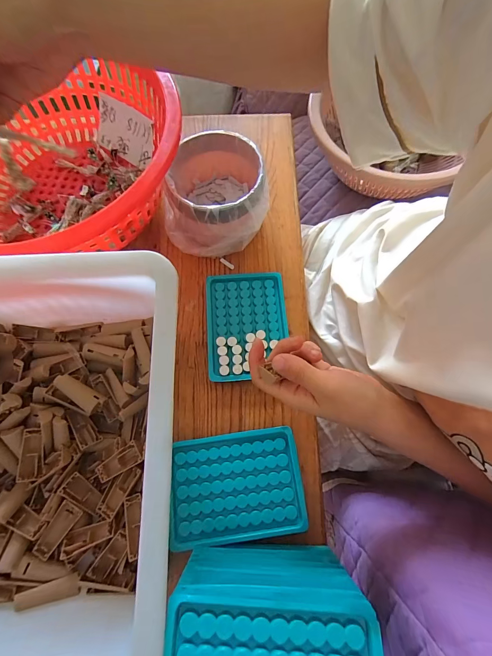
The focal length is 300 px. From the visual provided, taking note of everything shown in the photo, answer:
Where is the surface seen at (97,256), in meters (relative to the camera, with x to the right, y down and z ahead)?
(-0.131, -0.063, 0.267)

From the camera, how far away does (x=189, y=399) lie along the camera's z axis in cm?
34.8

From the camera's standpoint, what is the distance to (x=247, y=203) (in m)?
0.341

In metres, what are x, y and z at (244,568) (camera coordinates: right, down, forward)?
(-0.001, 0.191, 0.239)

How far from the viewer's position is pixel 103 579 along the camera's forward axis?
0.894ft

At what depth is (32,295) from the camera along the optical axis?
295 mm

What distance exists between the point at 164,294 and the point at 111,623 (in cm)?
27.3

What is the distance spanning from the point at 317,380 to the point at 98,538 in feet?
0.816

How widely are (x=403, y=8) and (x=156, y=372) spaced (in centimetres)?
32.3

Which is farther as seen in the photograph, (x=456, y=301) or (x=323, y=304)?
(x=323, y=304)

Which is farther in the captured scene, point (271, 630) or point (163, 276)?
point (163, 276)

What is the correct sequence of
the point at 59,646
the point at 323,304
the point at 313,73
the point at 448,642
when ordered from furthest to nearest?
the point at 323,304
the point at 313,73
the point at 59,646
the point at 448,642

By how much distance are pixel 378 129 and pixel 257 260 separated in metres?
0.192

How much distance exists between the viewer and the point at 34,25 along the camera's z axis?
210 millimetres

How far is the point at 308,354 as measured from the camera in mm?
265

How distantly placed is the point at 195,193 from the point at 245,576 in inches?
16.78

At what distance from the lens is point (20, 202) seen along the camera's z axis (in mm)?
424

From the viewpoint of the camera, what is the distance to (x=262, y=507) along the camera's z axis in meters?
0.295

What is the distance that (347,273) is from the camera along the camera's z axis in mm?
371

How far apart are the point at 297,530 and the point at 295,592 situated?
83 mm

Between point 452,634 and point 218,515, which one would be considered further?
point 218,515

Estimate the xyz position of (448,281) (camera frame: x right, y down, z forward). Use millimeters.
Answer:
(155, -36, 232)

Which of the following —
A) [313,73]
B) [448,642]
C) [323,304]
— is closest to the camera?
[448,642]
